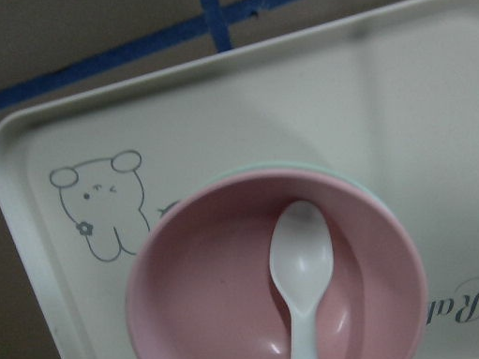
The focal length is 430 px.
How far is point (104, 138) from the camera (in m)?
0.256
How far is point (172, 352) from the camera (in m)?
0.214
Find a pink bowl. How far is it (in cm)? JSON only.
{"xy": [209, 319], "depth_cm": 23.2}
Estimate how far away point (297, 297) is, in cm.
22.2
